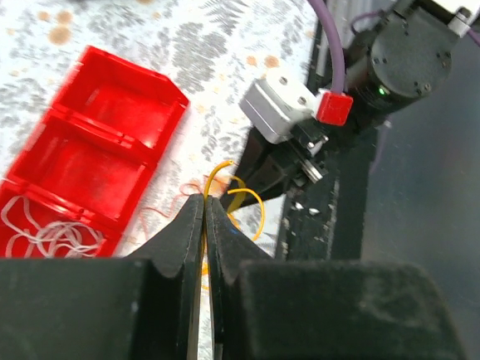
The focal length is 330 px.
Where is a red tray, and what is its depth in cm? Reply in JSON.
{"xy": [87, 161], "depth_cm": 54.3}
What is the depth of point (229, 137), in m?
0.573
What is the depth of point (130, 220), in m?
0.525
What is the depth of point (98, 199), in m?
0.527
